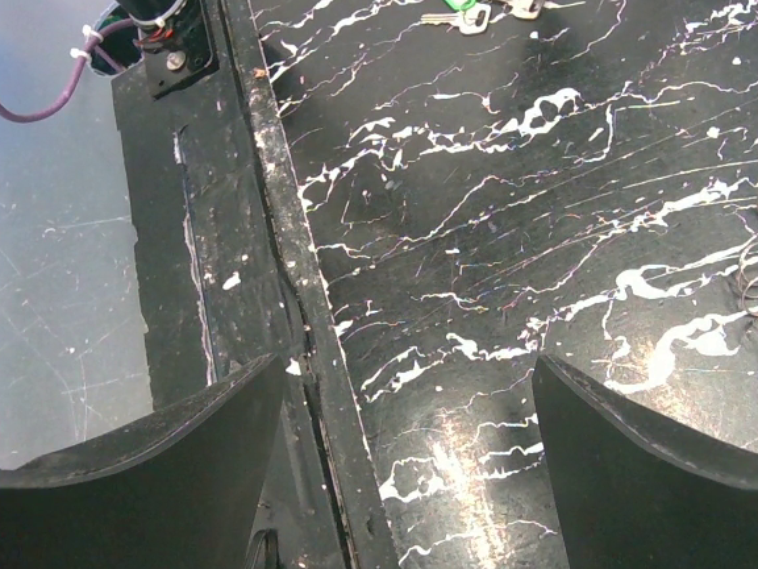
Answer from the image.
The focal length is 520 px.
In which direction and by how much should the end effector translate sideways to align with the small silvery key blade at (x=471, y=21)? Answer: About 4.4 cm right.
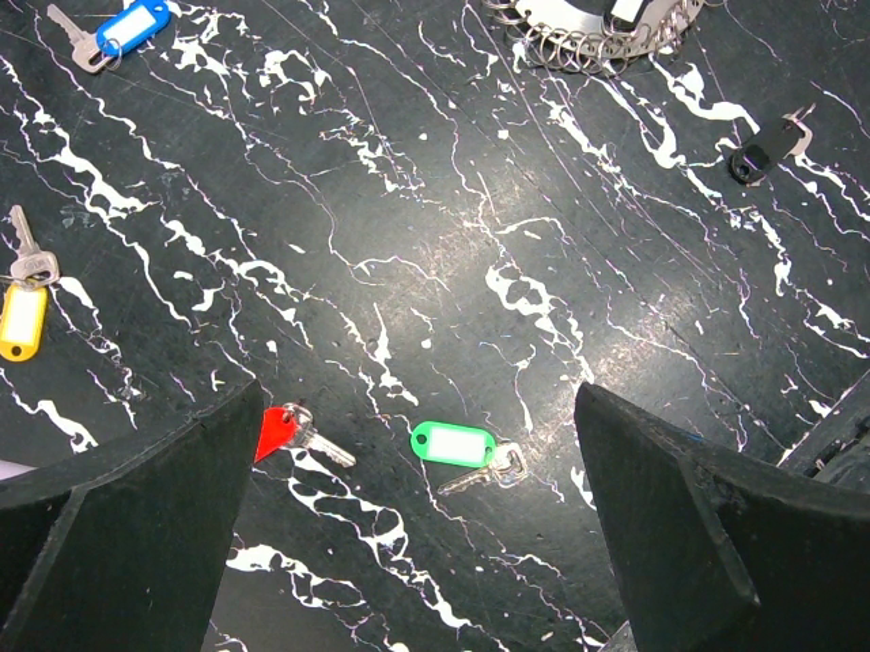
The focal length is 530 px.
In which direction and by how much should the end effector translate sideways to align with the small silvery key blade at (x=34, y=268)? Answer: About 23.0 cm left.
